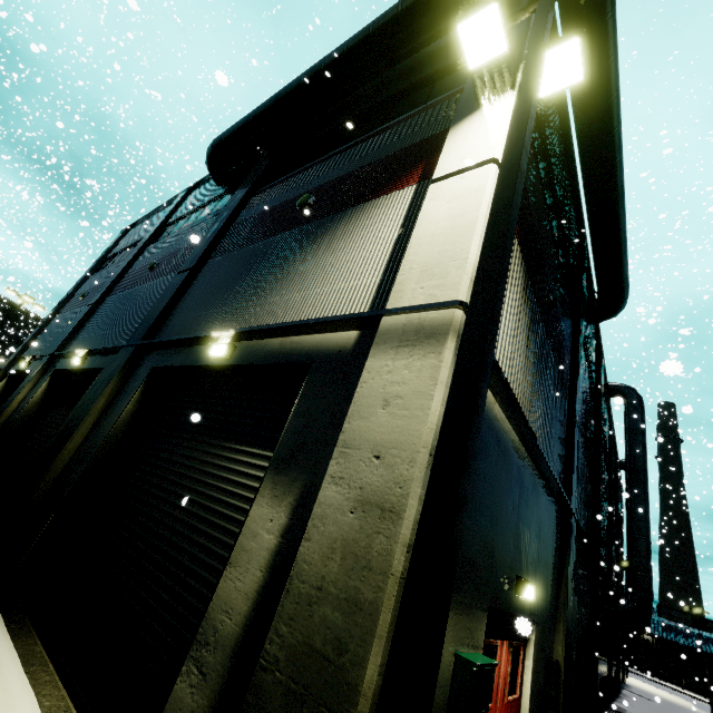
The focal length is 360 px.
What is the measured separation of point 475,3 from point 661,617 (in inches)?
3625

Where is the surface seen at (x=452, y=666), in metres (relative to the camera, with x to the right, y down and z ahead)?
(1.00, 3.22, 3.71)

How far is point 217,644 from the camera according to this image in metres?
3.23

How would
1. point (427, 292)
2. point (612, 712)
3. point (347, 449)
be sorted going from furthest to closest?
1. point (612, 712)
2. point (427, 292)
3. point (347, 449)

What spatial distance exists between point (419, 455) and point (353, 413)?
0.88 metres

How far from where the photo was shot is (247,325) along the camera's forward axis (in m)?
6.43

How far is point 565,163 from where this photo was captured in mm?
11266

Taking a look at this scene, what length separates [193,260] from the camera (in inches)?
395

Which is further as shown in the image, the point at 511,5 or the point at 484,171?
the point at 511,5

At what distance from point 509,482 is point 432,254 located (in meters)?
3.69

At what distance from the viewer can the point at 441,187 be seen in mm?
5059

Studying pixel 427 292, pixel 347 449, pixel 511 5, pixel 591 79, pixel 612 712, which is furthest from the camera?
pixel 612 712

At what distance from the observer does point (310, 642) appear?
8.52 feet

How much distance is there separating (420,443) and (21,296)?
33583 millimetres

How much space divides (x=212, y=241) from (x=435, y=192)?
7343mm

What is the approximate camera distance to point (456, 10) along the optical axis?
8.05 meters

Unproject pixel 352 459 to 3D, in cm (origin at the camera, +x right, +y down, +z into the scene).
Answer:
(-4, 95, 329)

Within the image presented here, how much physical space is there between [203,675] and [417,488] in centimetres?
256

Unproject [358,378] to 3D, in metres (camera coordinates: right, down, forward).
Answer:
(0.02, 0.25, 4.15)

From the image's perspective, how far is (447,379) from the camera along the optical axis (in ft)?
10.8

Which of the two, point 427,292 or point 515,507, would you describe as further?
point 515,507

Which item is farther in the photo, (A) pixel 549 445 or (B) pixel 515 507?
(A) pixel 549 445

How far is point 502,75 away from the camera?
19.6 feet
